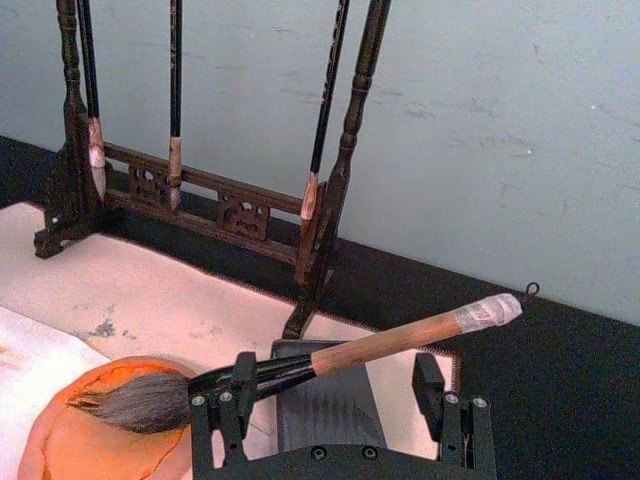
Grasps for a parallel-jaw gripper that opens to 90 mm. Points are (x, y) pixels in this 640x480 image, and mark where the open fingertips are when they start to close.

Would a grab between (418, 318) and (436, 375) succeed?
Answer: Yes

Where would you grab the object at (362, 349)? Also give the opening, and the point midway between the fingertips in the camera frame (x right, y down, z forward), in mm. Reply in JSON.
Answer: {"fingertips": [[368, 331], [389, 393]], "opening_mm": 46, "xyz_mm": [34, 68, 223]}

